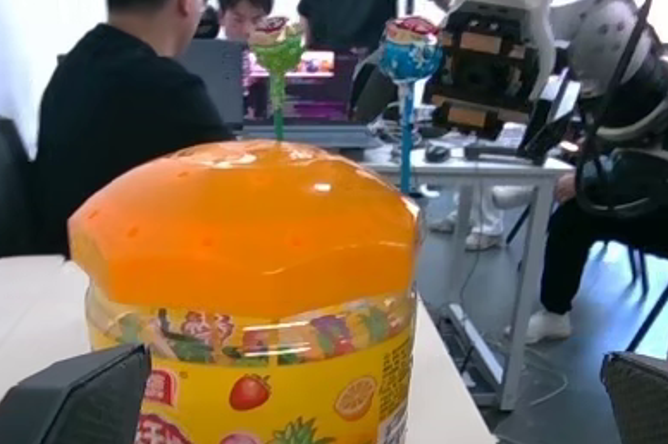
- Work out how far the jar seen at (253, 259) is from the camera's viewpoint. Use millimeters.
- 221 mm
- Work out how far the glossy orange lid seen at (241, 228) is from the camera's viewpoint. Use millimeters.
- 224 mm
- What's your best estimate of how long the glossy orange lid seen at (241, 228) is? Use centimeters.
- 12.5 cm
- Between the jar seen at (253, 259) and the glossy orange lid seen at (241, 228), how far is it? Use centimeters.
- 1.2 cm
